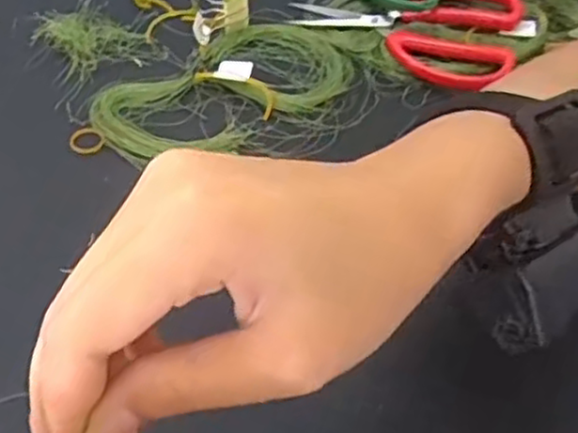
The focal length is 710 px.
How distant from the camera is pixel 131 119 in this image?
40.9 centimetres

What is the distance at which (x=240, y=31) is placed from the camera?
0.452 metres

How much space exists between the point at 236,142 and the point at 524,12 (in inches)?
7.99

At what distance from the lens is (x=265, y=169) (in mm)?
184

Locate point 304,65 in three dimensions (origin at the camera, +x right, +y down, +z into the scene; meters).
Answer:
(0.008, -0.094, 0.440)

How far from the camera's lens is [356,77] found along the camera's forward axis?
0.423 meters

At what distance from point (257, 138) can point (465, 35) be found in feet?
0.498

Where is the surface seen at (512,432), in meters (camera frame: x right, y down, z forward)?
(0.095, 0.094, 0.345)

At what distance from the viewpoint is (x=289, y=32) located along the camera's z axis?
45.3 centimetres

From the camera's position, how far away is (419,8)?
0.458 m

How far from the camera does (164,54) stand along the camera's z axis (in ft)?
1.463

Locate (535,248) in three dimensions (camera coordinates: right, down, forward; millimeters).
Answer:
(88, 10, 281)

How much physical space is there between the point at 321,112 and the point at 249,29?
9.0cm

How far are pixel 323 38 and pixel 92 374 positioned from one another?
33.1 centimetres

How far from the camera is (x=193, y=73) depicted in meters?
0.427

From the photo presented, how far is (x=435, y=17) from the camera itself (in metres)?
0.456
